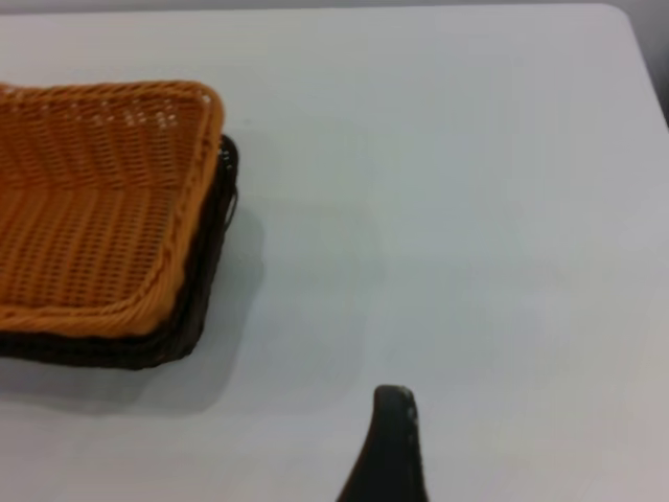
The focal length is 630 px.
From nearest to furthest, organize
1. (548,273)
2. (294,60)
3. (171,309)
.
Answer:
(171,309), (548,273), (294,60)

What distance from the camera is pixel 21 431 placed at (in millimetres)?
490

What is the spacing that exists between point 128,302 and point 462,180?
0.35 meters

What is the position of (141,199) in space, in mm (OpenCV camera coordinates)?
(-155, -48, 527)

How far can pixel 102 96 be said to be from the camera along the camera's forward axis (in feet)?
1.57

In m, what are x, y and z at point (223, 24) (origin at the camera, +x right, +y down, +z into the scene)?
(-0.125, -0.274, 0.756)

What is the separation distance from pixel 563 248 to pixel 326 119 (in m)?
0.27

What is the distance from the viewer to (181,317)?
17.19 inches

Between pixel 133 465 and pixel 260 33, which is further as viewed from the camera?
pixel 260 33

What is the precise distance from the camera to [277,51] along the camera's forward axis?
72.3 centimetres

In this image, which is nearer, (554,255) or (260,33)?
(554,255)

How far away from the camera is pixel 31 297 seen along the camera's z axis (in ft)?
1.60

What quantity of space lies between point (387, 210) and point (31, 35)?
0.49 meters

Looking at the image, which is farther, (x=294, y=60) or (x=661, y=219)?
(x=294, y=60)

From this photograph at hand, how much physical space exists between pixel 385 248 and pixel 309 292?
8.0cm

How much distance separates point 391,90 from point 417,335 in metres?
0.29

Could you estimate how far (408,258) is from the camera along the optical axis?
560mm

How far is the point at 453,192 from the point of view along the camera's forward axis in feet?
1.96

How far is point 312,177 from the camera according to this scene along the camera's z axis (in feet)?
2.02

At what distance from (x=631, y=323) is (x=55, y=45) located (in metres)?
0.68

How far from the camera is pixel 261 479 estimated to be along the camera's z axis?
0.46 m

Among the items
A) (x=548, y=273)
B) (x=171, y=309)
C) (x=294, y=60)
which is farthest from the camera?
(x=294, y=60)

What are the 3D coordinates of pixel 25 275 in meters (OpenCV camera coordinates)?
(-0.236, 0.015, 0.499)
